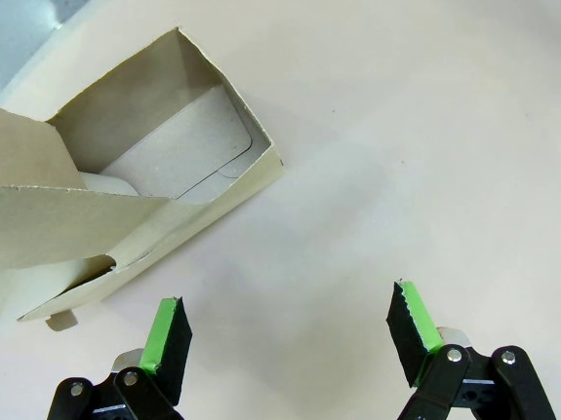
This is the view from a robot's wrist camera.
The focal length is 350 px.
> Range to the carrier at (166,158) in centimetres?
25.4 cm.
> Tell me which of pixel (75,385) and pixel (306,370) sits nearer to the lens.
Pixel (75,385).
> How much distance separates the camera from pixel (535,303) in centimetres?
21.9 cm.
> how far away is pixel (485,240) from the camera in this shot
Measure in centimetres.
22.7 cm.
> how far is it pixel (119,296) to the carrier at (166,158)
Measure in centimetres.
11.5 cm.
> What's the distance from my viewpoint to pixel (87,71) in centimetres?
26.7 cm.
